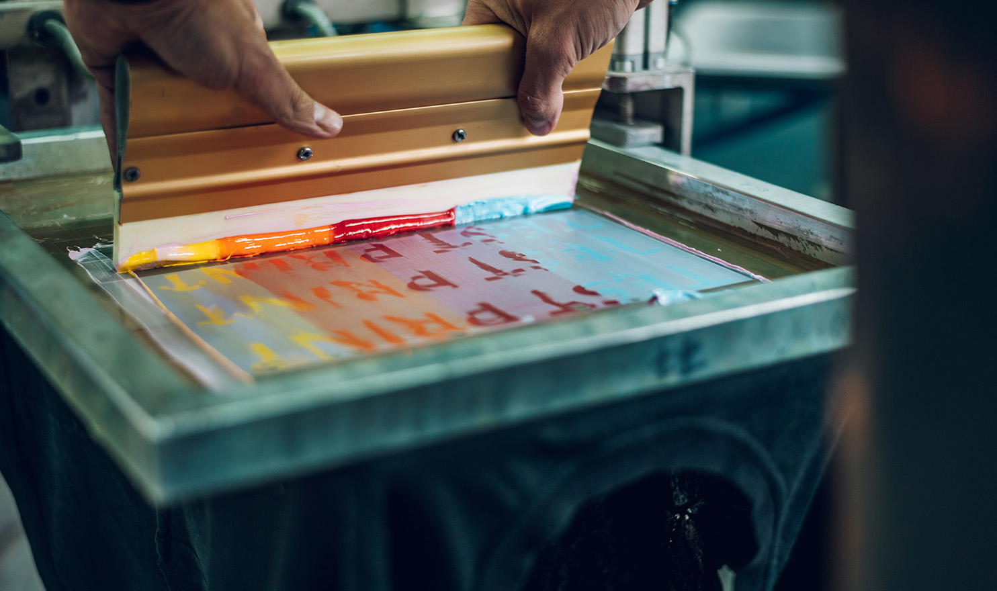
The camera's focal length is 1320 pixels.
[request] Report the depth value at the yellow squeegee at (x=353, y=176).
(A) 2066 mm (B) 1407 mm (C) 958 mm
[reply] C
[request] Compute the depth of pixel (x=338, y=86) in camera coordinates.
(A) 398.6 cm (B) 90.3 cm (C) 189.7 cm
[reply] B
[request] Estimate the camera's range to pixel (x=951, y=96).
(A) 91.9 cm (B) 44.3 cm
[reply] B
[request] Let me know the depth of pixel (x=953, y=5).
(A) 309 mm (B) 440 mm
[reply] B
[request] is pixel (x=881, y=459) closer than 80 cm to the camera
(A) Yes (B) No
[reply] A
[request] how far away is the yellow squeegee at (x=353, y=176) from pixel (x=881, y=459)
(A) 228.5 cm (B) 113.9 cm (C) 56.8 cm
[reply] C
